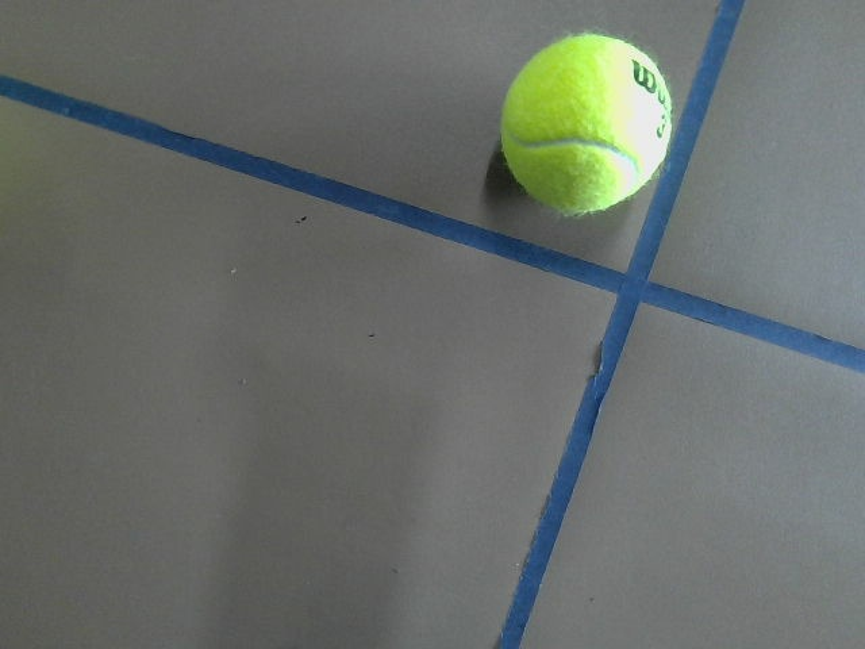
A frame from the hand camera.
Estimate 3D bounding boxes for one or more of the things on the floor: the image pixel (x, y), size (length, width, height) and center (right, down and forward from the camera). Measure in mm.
yellow tennis ball: [585, 122]; [63, 62, 64]; [60, -78, 260] mm

